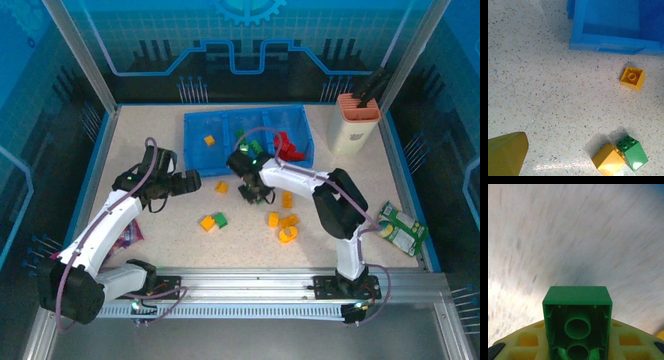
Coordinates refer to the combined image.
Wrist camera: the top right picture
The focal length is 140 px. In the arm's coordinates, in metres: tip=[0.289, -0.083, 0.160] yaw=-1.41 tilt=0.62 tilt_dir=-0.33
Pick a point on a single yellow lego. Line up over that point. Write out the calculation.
Single yellow lego: at (633, 77)
Where the gripper would land: (568, 114)
Error right in the picture: about 0.112 m
Error up in the picture: about 0.063 m
Picture right, in the arm's axes = (cos(yaw), sin(yaw)) = (cos(-1.41), sin(-1.41)) = (0.160, -0.987)
Picture up, in the arm's axes = (-sin(yaw), cos(yaw)) = (0.987, 0.160)
Move = error right * picture right + error up * picture up = 0.112 * (0.160, -0.987) + 0.063 * (0.987, 0.160) = (0.080, -0.100) m
Target = tip + move = (0.289, -0.083) + (0.080, -0.100) = (0.369, -0.183) m
Length of the move = sqrt(0.080^2 + (-0.100)^2) = 0.128 m
Lined up before the move (within 0.02 m)? 0.128 >= 0.02, so no
